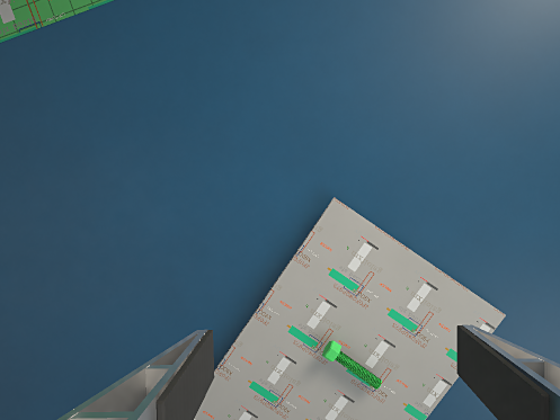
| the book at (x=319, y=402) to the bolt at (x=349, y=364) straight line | 43 millimeters |
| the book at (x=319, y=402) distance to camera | 263 millimeters |
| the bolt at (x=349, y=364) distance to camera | 249 millimeters |
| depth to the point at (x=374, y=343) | 256 millimeters |
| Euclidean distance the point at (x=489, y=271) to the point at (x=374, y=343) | 103 millimeters |
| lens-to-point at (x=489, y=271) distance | 255 millimeters |
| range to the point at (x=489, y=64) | 247 millimeters |
